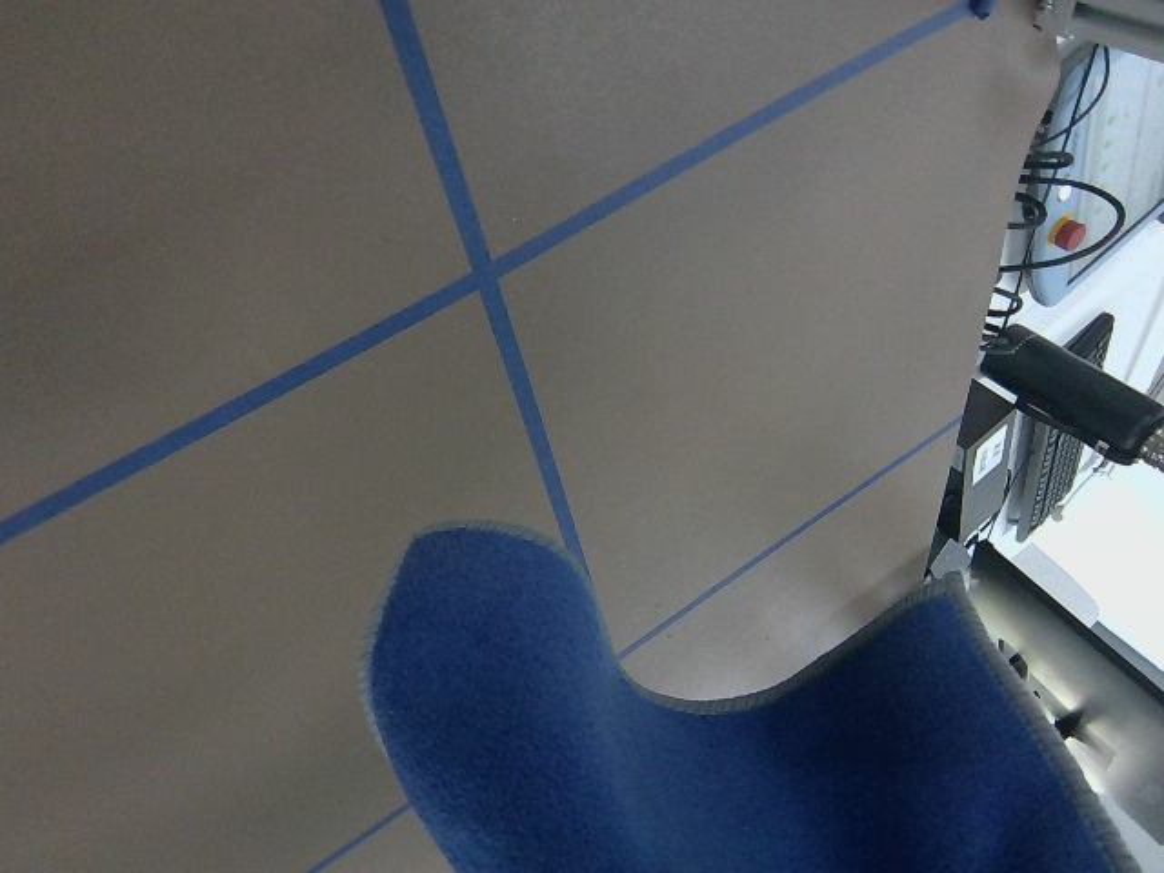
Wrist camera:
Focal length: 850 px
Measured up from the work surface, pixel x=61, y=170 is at 0 centimetres.
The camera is 30 centimetres above the work surface.
